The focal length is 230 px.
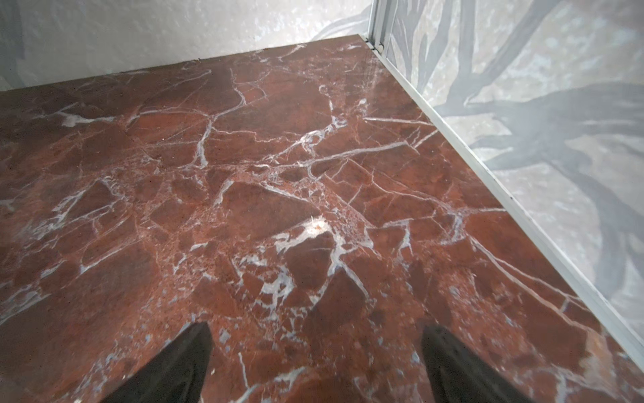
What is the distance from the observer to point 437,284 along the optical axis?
0.178m

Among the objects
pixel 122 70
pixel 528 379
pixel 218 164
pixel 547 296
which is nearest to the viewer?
pixel 528 379

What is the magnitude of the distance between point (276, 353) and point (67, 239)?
21.2 cm

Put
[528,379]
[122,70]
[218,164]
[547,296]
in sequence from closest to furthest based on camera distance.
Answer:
[528,379] → [547,296] → [218,164] → [122,70]

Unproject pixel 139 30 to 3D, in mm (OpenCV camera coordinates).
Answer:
(-266, -245, 343)

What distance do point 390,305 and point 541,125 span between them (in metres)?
0.236

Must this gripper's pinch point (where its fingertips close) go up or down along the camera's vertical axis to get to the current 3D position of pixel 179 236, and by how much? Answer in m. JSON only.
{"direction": "up", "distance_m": 0.022}

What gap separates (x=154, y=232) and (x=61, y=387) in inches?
4.21

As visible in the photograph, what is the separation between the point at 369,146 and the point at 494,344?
0.633 ft

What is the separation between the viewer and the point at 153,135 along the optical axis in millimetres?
274

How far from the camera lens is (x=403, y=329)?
0.162 m

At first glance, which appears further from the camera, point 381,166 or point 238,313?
point 381,166

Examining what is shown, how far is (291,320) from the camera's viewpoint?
16.6 cm

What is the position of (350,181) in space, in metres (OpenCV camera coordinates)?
(0.036, -0.020, 0.232)

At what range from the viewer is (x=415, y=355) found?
153mm

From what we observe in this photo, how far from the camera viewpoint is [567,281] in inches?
7.00

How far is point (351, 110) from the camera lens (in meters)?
0.292

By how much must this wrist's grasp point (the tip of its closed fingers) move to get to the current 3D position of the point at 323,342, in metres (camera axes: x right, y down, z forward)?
(0.006, 0.040, 0.063)

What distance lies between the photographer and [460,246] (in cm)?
19.4

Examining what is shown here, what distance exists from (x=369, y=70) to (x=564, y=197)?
273 mm

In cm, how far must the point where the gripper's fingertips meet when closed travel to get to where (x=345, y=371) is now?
7.8

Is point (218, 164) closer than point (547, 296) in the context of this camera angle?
No

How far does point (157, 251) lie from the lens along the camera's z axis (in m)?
0.196

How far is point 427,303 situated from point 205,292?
171 millimetres

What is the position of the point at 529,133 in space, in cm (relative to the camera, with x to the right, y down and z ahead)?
(23.2, -7.0, 24.3)

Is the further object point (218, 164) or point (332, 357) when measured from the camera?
point (218, 164)

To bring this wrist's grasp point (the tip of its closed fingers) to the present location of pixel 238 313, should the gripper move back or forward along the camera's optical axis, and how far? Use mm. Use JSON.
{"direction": "forward", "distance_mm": 73}
